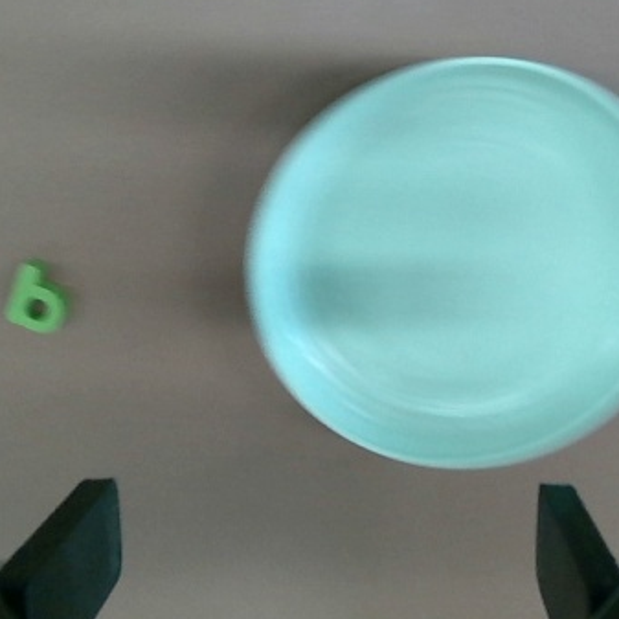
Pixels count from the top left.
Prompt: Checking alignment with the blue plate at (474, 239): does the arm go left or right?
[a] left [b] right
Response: [b]

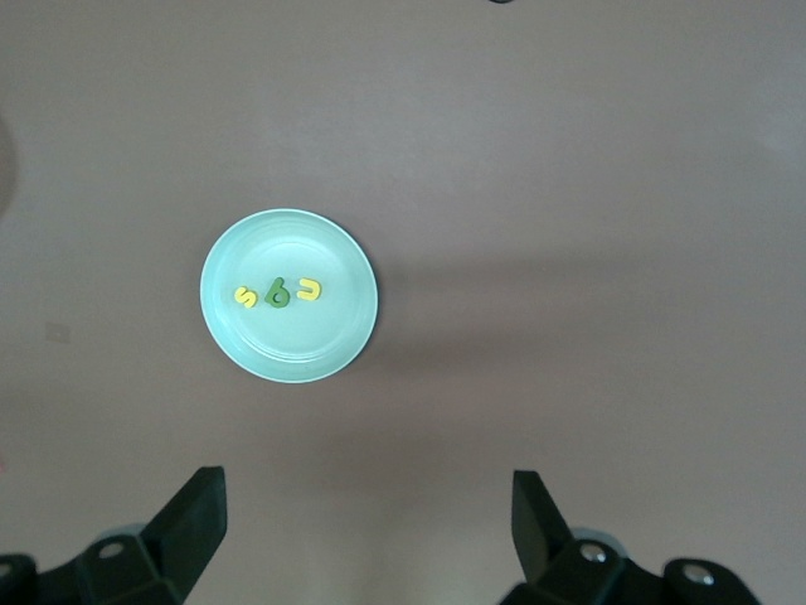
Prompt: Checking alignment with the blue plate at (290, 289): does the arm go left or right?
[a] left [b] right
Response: [a]

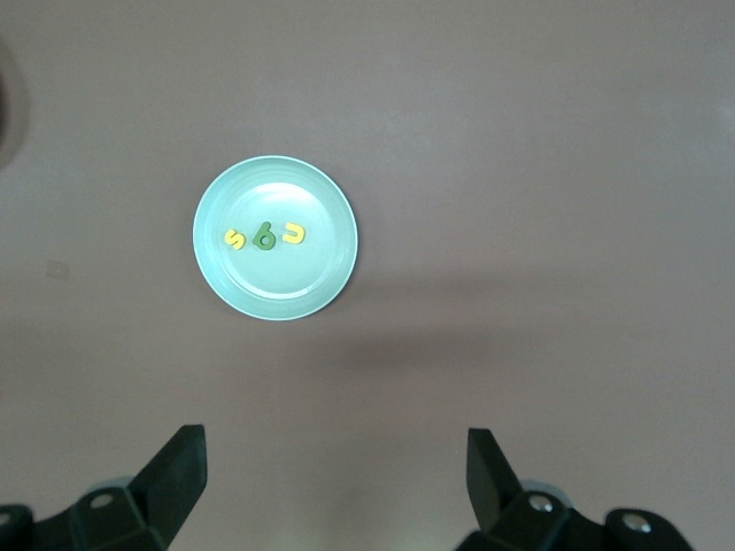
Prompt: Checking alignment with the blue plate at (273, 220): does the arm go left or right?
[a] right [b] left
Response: [b]

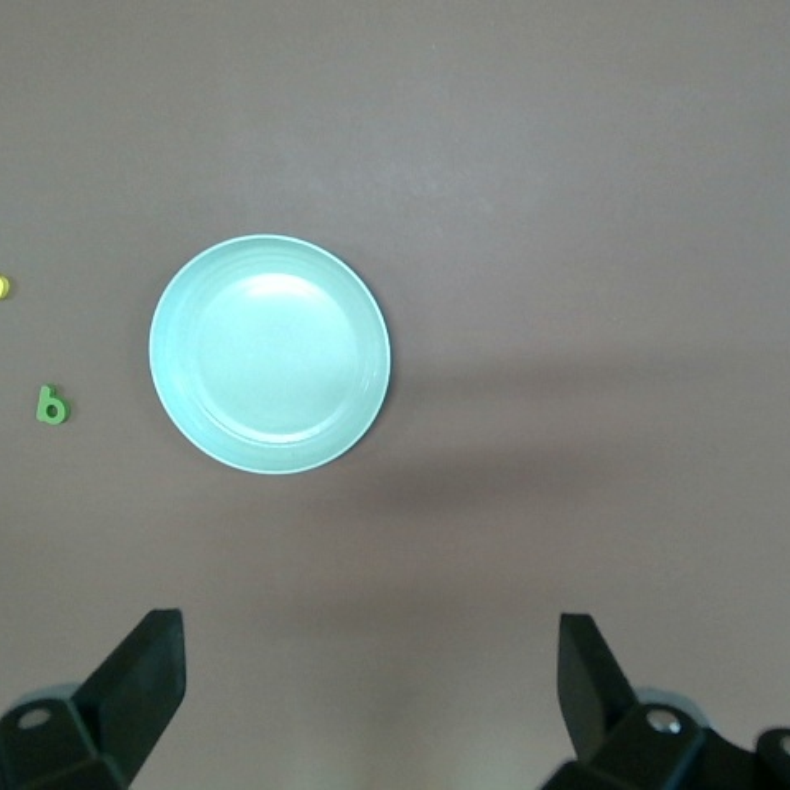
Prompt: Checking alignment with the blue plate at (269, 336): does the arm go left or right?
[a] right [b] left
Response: [b]

